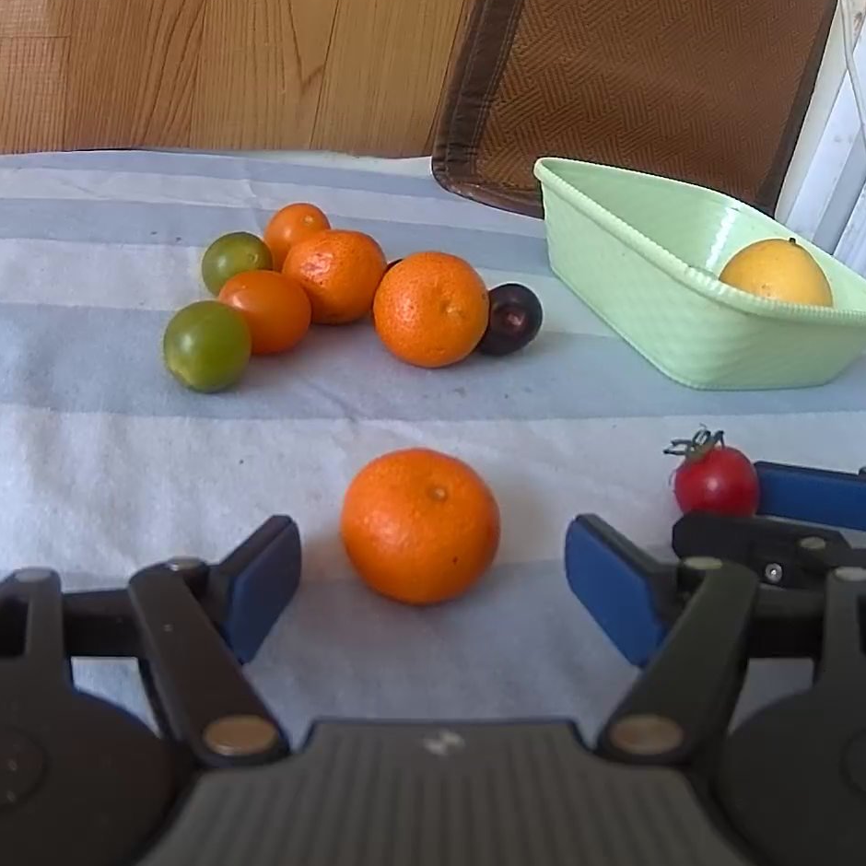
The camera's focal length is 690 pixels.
Q: After a horizontal flip of the image, would the orange fruit near (417, 524) sit on the right side of the red fruit near (714, 478)?
A: yes
Q: Which way would a fan aimed from the orange fruit near (417, 524) at the red fruit near (714, 478) push the air, left or right as seen by the camera?
A: right
